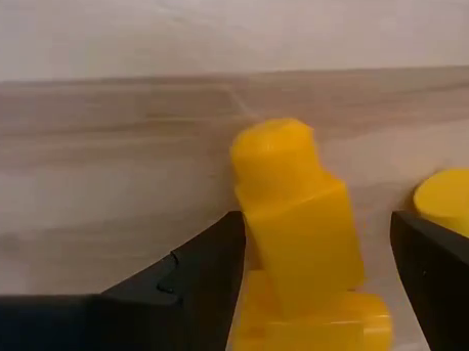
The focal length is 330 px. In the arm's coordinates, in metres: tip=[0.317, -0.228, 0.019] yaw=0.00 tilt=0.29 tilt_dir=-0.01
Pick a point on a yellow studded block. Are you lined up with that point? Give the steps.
Yellow studded block: at (294, 201)
Spot straight below the gripper: (315, 228)
Gap right in the image ≈ -0.009 m
Gap up in the image ≈ 0.014 m
Image right, in the arm's axes = (cos(yaw), sin(yaw)) = (cos(0.00), sin(0.00)) = (1.000, 0.000)
Image up, in the arm's axes = (-sin(yaw), cos(yaw)) = (0.000, 1.000)
Move = gap right * image right + gap up * image up = -0.009 * (1.000, 0.000) + 0.014 * (0.000, 1.000) = (-0.009, 0.014) m
Target = tip + move = (0.317, -0.228) + (-0.009, 0.014) = (0.308, -0.214) m
Length of the move = sqrt((-0.009)^2 + 0.014^2) = 0.017 m
Lined up (within 0.02 m)? 0.017 < 0.02, so yes
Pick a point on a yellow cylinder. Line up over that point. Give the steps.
Yellow cylinder: at (456, 196)
Spot straight below the gripper: (315, 228)
Gap right in the image ≈ 0.062 m
Gap up in the image ≈ 0.000 m
Image right, in the arm's axes = (cos(yaw), sin(yaw)) = (cos(0.00), sin(0.00)) = (1.000, 0.000)
Image up, in the arm's axes = (-sin(yaw), cos(yaw)) = (0.000, 1.000)
Move = gap right * image right + gap up * image up = 0.062 * (1.000, 0.000) + 0.000 * (0.000, 1.000) = (0.062, 0.000) m
Target = tip + move = (0.317, -0.228) + (0.062, 0.000) = (0.379, -0.228) m
Length of the move = sqrt(0.062^2 + 0.000^2) = 0.062 m
Lined up before the move (within 0.02 m)? 0.062 >= 0.02, so no
